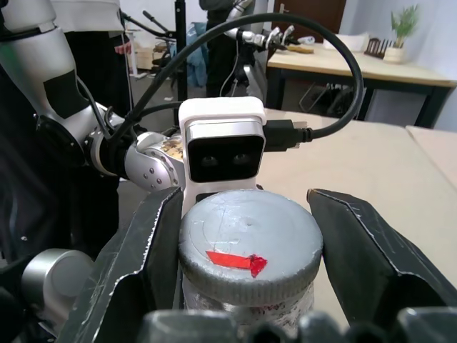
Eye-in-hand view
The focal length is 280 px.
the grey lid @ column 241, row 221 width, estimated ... 4.1 centimeters
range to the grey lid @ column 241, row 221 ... 8.9 centimeters
